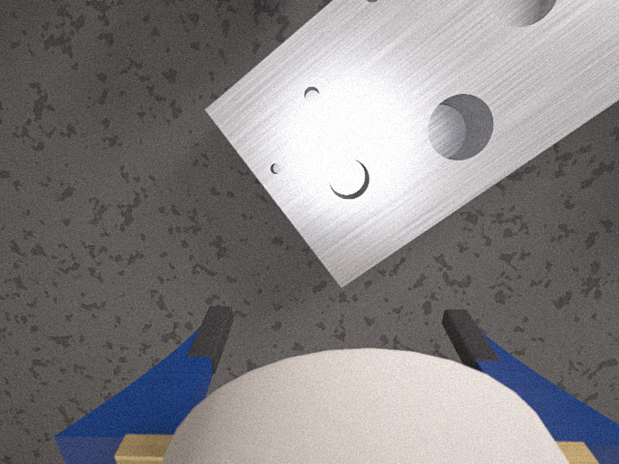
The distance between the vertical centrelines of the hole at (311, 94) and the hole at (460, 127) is 6.2 cm.
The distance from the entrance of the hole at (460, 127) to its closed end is 2.9 cm.
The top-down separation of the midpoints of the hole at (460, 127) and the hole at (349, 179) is 5.0 cm.
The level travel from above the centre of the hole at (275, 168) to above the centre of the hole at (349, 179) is 3.2 cm.
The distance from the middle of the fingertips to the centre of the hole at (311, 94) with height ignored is 8.5 cm.
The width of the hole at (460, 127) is 2.6 cm.
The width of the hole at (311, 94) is 0.6 cm.
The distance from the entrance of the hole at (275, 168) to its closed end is 0.8 cm.
